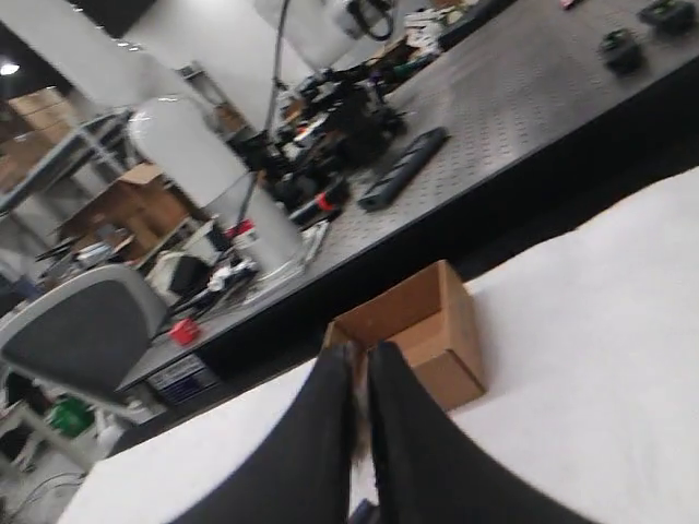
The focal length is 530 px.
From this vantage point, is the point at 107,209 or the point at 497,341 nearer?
the point at 497,341

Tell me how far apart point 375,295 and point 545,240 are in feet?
0.779

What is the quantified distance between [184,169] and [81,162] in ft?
8.913

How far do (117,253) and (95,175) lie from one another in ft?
2.364

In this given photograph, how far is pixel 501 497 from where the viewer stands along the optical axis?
69mm

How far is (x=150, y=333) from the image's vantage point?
1239 millimetres

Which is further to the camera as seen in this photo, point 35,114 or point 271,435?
point 35,114

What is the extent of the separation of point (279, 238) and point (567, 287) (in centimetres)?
43.0

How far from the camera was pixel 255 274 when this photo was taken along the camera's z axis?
2.808ft

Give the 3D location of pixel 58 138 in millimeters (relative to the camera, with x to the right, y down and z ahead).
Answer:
(-1565, -535, 2852)

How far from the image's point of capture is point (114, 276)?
1151 mm

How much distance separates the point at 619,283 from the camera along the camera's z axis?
16.74 inches

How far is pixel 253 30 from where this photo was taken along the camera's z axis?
3818 millimetres

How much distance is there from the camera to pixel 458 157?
0.746 metres

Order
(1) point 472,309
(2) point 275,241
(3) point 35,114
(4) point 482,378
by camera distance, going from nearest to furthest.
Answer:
1. (4) point 482,378
2. (1) point 472,309
3. (2) point 275,241
4. (3) point 35,114

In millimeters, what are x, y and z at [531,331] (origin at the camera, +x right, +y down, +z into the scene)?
(150, 78, 448)

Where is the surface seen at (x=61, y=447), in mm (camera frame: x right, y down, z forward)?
(-1106, 794, 2037)

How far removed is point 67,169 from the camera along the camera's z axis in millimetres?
3042

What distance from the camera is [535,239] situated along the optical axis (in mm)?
568

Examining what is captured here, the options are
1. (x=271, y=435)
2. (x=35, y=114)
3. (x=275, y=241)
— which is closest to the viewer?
(x=271, y=435)

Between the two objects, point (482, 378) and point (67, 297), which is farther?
point (67, 297)

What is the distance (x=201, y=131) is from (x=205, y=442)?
0.410m

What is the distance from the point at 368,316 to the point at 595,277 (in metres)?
0.227
